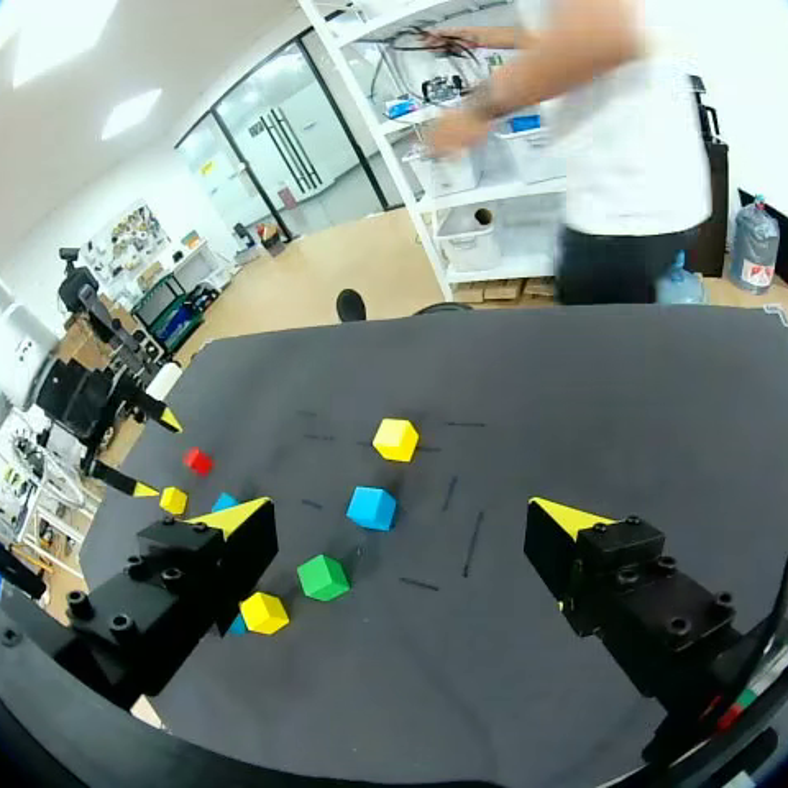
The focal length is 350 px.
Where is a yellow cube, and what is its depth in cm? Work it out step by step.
Position in the image: (396, 439)
Edges: (389, 458), (403, 421)
Span in pixels = sqrt((403 - 389)^2 + (458 - 421)^2) = 40 px
Real span: about 3.9 cm
Distance = focal length * real span / span in pixels = 350 * 3.9 / 40 = 34.1 cm
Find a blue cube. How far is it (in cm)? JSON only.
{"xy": [371, 509], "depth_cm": 28.1}
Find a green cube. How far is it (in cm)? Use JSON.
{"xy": [324, 581], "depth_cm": 24.8}
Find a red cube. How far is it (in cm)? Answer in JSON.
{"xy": [196, 458], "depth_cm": 43.8}
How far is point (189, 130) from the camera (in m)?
2.889
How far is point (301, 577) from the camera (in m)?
0.257
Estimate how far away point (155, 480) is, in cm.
49.7
